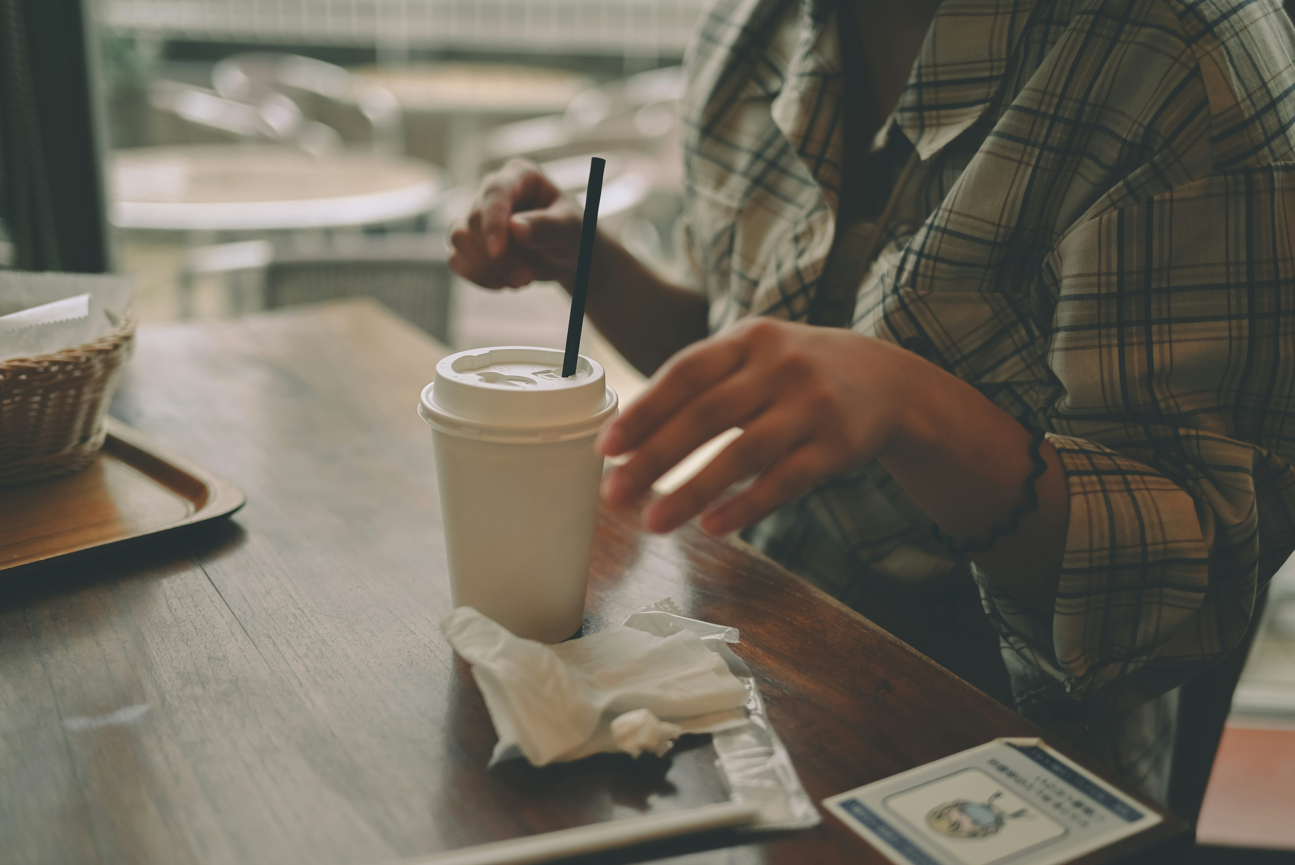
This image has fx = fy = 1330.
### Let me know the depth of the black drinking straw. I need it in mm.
Estimated at 661 millimetres.

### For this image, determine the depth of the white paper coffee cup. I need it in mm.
About 640 millimetres from the camera.

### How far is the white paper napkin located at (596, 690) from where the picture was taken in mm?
I'd estimate 629 millimetres.

